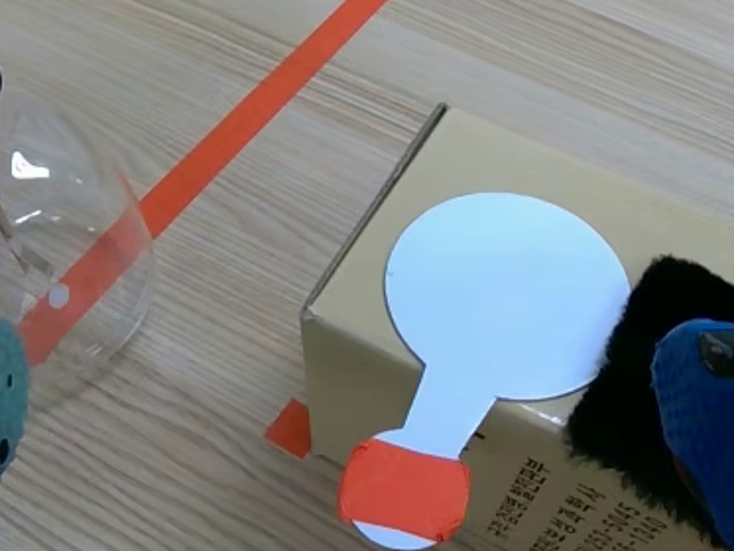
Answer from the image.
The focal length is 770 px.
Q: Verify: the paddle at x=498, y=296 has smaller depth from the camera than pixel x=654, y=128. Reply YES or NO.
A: YES
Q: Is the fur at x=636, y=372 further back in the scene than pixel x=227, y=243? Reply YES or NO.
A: NO
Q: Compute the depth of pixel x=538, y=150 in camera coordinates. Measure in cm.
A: 25.5
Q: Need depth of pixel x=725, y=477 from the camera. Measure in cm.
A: 9.5
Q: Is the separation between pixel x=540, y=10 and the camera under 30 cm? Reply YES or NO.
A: NO
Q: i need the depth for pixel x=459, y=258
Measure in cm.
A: 23.1
